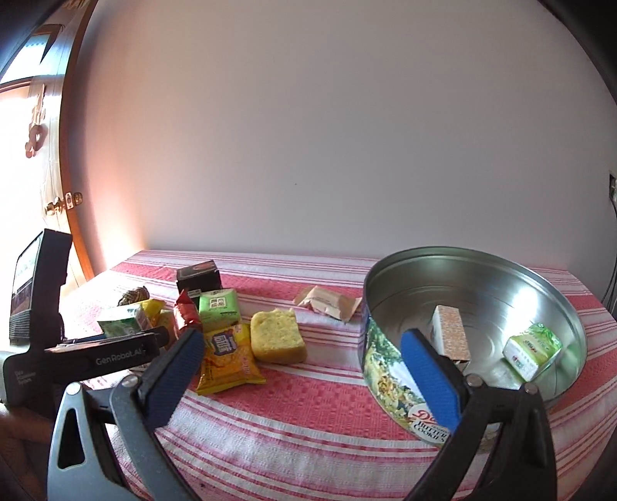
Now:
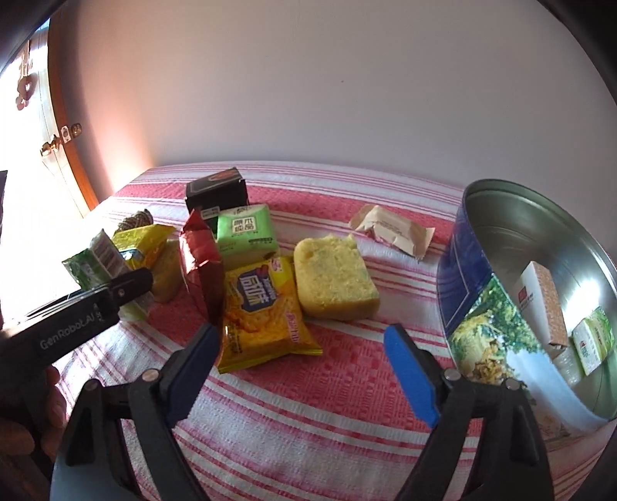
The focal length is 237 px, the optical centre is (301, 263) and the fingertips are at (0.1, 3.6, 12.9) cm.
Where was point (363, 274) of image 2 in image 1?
[295, 332]
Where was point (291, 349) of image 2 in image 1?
[245, 379]
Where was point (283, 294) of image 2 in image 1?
[241, 345]
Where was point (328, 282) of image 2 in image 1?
[270, 337]
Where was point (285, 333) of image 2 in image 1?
[241, 367]
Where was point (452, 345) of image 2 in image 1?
[365, 375]
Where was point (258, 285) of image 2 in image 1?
[225, 341]
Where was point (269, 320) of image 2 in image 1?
[231, 361]
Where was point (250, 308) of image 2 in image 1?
[219, 353]
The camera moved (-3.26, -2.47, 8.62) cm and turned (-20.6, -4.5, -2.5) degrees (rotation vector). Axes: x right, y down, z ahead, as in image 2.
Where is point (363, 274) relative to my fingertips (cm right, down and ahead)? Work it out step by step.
Match in image 1: (295, 332)
Lens distortion: small
With the camera's turn undone = (295, 332) rotated by (20.6, 4.5, 2.5) degrees = (313, 245)
Disparity in x = 313 − 363 = -50 px
Pixels from centre = 313 − 301 = 12 px
Depth = (focal length × move right − pixels from centre × move ahead) / disparity = (237 × (-3.26) − 12 × 8.62) / (-50) = (-772.62 − 103.44) / (-50) = -876.06 / (-50) = 17.5 cm
Right of the camera ≈ 4.7 cm
Down from the camera ≈ 0.9 cm
Offset = (right, down, depth) − fingertips = (4.7, 0.9, 17.5) − (0.1, 3.6, 12.9) = (4.6, -2.7, 4.6) cm
If I closed now, would that point be between the fingertips? no
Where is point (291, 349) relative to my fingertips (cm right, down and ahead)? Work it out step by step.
Match in image 1: (245, 379)
Lens distortion: too large to triangulate
Depth by eye ≈ 13.1 cm
Right of the camera ≈ -0.6 cm
Down from the camera ≈ 5.0 cm
Offset = (right, down, depth) − fingertips = (-0.6, 5.0, 13.1) − (0.1, 3.6, 12.9) = (-0.7, 1.4, 0.2) cm
If I closed now, would that point be between the fingertips? maybe
